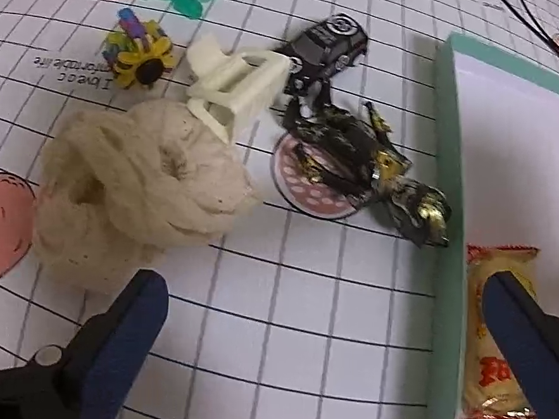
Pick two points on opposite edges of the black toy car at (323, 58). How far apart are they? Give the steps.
Physical span: about 3.3 cm
Endpoints: (305, 30), (334, 75)
Span in the image = sqrt((334 - 305)^2 + (75 - 30)^2) = 54 px
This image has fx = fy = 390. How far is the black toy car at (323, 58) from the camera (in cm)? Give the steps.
Depth = focal length * physical span / span in the image = 390 * 3.3 / 54 = 23.8 cm
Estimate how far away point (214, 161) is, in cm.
18.4
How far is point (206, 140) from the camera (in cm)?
18.5
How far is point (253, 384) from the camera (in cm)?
15.2
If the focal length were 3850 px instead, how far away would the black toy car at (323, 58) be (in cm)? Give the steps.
Depth = focal length * physical span / span in the image = 3850 * 3.3 / 54 = 235.3 cm
